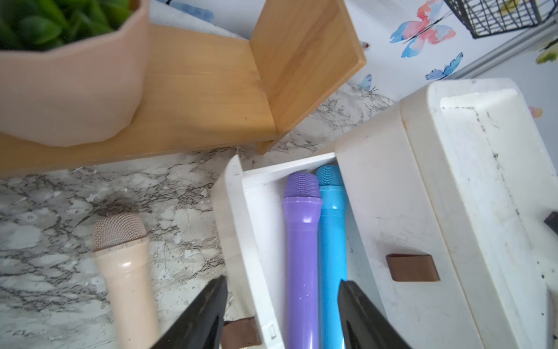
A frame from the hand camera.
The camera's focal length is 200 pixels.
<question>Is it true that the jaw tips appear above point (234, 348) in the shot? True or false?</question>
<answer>True</answer>
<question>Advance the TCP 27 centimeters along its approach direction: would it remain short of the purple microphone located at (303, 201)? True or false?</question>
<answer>False</answer>
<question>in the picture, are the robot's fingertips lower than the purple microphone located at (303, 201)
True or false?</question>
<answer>True</answer>
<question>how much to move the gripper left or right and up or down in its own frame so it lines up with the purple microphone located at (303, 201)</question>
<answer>Right 24 millimeters, down 33 millimeters</answer>
